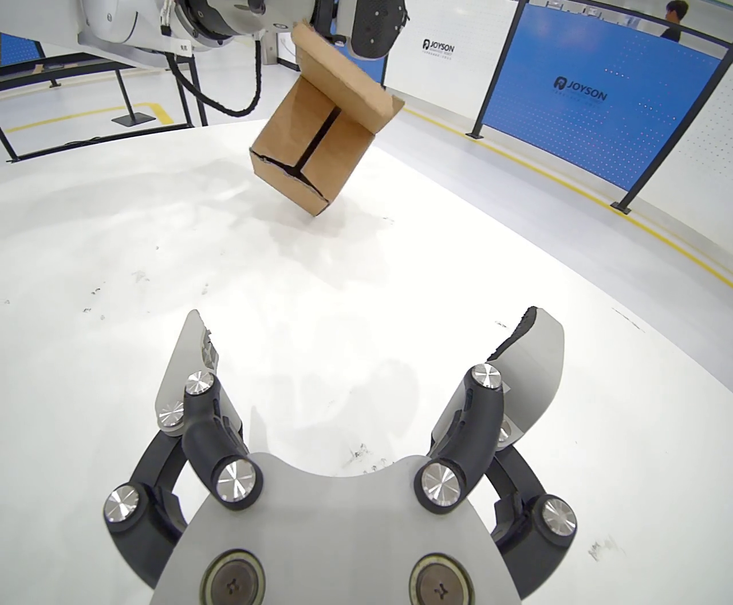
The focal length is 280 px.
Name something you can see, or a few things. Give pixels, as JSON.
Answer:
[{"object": "brown carton", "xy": [310, 154]}]

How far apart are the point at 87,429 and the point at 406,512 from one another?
0.675ft

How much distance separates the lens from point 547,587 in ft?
0.425

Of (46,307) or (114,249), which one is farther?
(114,249)

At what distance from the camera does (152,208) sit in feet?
1.030

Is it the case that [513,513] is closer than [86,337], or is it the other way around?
[513,513]

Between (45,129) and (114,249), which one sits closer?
(114,249)

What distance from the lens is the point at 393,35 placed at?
204 millimetres

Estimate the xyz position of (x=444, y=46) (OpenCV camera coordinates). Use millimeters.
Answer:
(924, -2371, 2394)

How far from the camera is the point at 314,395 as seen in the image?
190 millimetres

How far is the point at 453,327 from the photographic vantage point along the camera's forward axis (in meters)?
0.237

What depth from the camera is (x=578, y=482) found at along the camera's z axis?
16.4 cm

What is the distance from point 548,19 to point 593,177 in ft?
4.097

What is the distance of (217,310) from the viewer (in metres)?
0.230

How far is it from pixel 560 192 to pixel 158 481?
2.781 m

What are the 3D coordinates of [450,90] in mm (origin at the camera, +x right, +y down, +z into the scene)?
(1025, -2056, 2576)

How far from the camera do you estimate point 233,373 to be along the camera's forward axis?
196 mm

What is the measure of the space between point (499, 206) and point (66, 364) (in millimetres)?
2139
